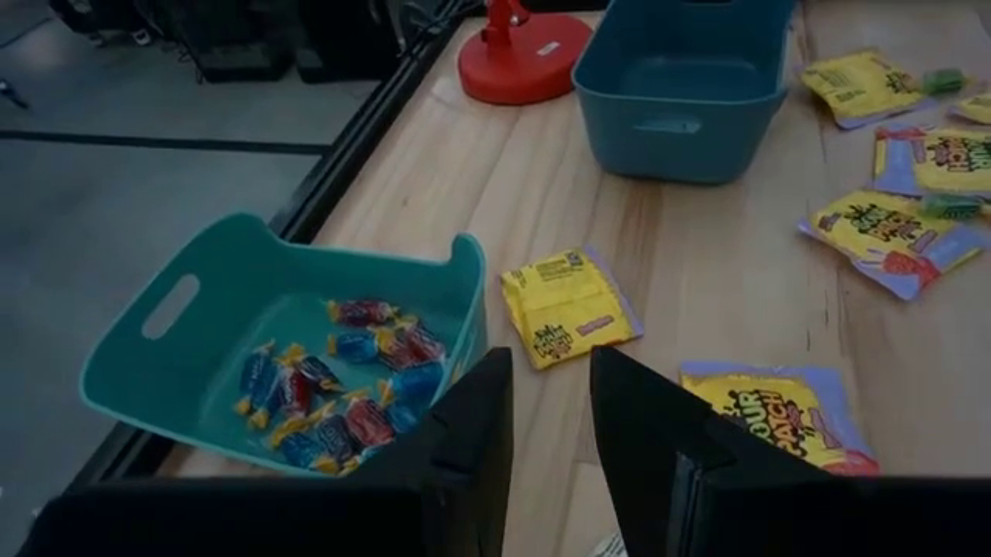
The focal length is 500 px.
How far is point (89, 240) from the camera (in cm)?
191.8
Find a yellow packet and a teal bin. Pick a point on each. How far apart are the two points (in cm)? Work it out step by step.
Yellow packet: at (569, 307), depth ≈ 31.9 cm
Teal bin: at (160, 376), depth ≈ 29.5 cm
Offset across the image ≈ 24.9 cm
Depth offset = 31.9 − 29.5 = 2.4 cm
Distance = √(offset across the image² + depth offset²) = √(24.9² + 2.4²) = 25.0 cm
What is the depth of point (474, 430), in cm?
6.8
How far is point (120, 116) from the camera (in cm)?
255.9
